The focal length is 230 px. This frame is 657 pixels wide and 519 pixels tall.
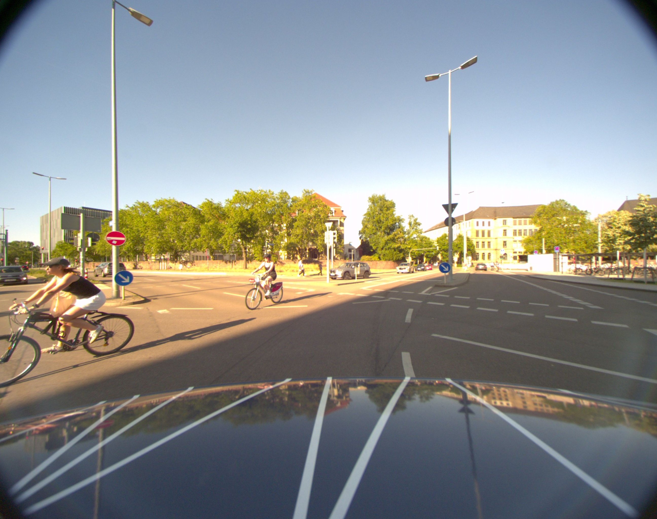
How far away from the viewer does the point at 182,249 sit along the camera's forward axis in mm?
68148

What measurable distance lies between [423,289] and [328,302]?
6435 millimetres

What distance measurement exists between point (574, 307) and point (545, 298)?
211cm

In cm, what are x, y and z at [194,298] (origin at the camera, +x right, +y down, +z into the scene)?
(-619, 164, 1053)

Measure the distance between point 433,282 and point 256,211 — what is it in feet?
134

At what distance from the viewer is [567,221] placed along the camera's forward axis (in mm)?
71955

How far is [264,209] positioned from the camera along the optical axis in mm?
50097

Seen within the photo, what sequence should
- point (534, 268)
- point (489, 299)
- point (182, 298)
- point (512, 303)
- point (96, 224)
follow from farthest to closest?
point (534, 268), point (96, 224), point (182, 298), point (489, 299), point (512, 303)

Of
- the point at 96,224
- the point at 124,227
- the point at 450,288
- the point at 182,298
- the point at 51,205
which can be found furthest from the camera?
the point at 124,227

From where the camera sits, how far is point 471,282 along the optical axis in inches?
626

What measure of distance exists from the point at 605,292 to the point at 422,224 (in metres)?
56.3

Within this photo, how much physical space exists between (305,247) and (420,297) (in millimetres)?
49310

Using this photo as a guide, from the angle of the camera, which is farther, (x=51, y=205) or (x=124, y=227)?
(x=124, y=227)

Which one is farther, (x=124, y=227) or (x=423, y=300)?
(x=124, y=227)

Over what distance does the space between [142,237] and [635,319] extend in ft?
232

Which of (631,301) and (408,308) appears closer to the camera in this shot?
(408,308)

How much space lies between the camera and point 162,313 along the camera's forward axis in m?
7.58

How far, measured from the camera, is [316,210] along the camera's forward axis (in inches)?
2003

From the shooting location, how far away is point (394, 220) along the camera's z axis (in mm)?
65560

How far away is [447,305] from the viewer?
7.90 meters

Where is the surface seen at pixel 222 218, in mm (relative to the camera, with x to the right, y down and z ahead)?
(-26635, -10872, 57113)

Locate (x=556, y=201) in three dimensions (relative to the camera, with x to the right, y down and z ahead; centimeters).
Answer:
(7039, -1894, 7176)

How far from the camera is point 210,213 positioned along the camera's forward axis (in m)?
55.5
